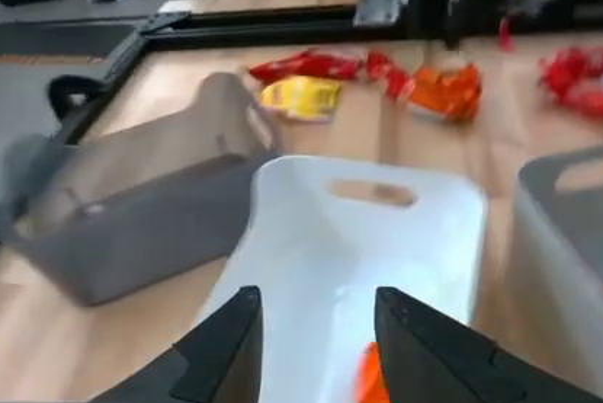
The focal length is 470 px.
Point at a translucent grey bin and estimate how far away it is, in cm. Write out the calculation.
Position in the image: (125, 210)
Edges: (5, 242), (278, 146)
Span in pixels = √((278 - 5)² + (242 - 146)²) = 289 px
True span ≈ 18.7 cm
Depth = focal length × true span / span in pixels = 470 × 18.7 / 289 = 30.4 cm
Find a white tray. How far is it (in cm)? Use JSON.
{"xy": [329, 246], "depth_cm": 34.8}
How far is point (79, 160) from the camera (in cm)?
40.9
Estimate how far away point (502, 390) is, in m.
0.061
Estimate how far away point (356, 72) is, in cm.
52.2
